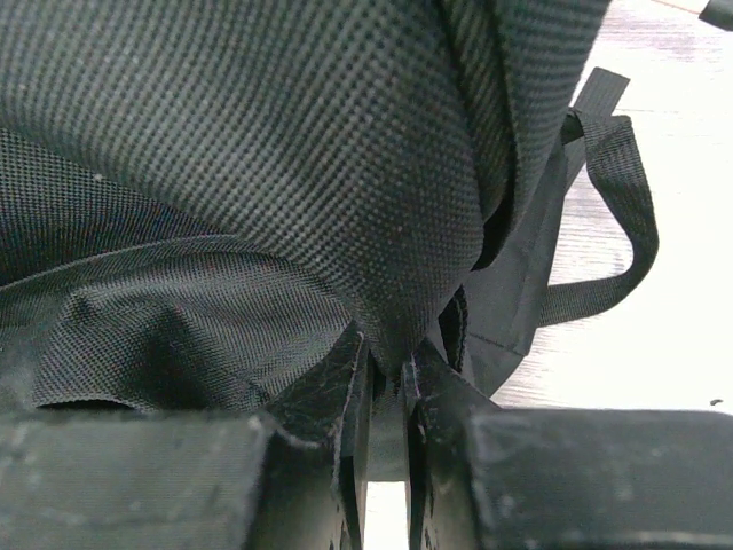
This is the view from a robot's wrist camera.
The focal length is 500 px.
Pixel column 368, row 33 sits 2.5 inches from the camera.
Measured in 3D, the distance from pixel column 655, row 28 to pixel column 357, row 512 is 14.8 inches.
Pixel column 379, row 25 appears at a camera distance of 2.4 inches.
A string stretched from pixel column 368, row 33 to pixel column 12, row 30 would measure 1.8 inches.
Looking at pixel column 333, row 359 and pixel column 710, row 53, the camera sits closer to pixel column 333, row 359.
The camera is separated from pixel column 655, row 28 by 12.8 inches.
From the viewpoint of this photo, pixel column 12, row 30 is 2.6 inches away.
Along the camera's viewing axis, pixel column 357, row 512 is 3.3 inches out.
